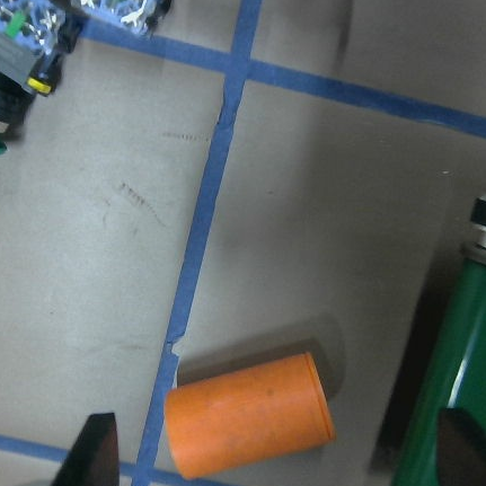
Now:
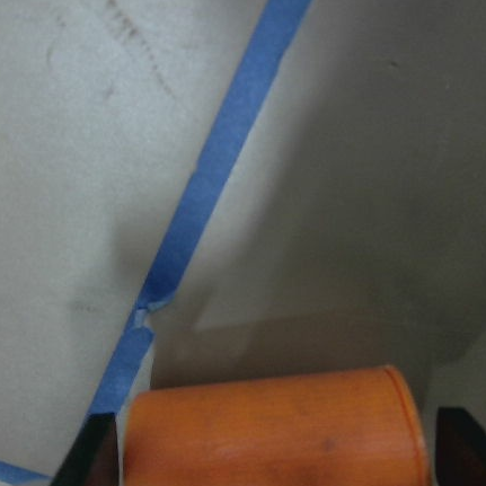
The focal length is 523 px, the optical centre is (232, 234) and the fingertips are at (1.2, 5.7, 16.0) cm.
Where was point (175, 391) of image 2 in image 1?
[191, 383]
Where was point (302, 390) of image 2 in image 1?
[257, 368]
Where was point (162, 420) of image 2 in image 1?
[184, 394]
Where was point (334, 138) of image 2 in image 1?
[250, 232]
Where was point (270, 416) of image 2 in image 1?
[239, 384]
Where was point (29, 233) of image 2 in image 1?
[104, 310]
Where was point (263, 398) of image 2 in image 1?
[235, 376]
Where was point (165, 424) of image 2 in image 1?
[183, 400]
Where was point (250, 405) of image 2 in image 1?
[229, 381]
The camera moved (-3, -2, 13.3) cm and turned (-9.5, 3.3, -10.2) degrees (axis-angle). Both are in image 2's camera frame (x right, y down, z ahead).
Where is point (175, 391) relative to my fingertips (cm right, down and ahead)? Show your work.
Match in image 1: (191, 383)
Lens distortion: small
Corrected for the turn = (191, 383) rotated by (9.5, -3.3, 10.2) degrees = (145, 282)
Shift in y = 282 − 391 = -109 px
Pixels from centre = 282 − 234 = 48 px
Depth = (focal length × move down − pixels from centre × move ahead) ÷ shift = (523 × (-2) − 48 × 13.3) ÷ (-109) = (-1046 − 638.4) ÷ (-109) = -1684.4 ÷ (-109) = 15.5 cm
Right of the camera = (x − centre x) × depth ÷ focal length = (175 − 232) × 15.5 ÷ 523 = -1.7 cm
Down from the camera = (y − centre y) × depth ÷ focal length = (391 − 234) × 15.5 ÷ 523 = 4.7 cm
Offset = (right, down, depth) − fingertips = (-1.7, 4.7, 15.5) − (1.2, 5.7, 16.0) = (-2.9, -1.0, -0.5) cm
Between the fingers? maybe
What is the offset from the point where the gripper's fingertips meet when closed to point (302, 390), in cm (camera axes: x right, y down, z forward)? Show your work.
Match in image 1: (257, 368)
Lens distortion: small
Corrected for the turn = (257, 368) rotated by (9.5, -3.3, 10.2) degrees = (211, 279)
Shift in y = 279 − 390 = -111 px
Pixels from centre = 279 − 234 = 45 px
Depth = (focal length × move down − pixels from centre × move ahead) ÷ shift = (523 × (-2) − 45 × 13.3) ÷ (-111) = (-1046 − 598.5) ÷ (-111) = -1644.5 ÷ (-111) = 14.8 cm
Right of the camera = (x − centre x) × depth ÷ focal length = (302 − 232) × 14.8 ÷ 523 = 2.0 cm
Down from the camera = (y − centre y) × depth ÷ focal length = (390 − 234) × 14.8 ÷ 523 = 4.4 cm
Offset = (right, down, depth) − fingertips = (2.0, 4.4, 14.8) − (1.2, 5.7, 16.0) = (0.8, -1.3, -1.2) cm
Between the fingers? maybe
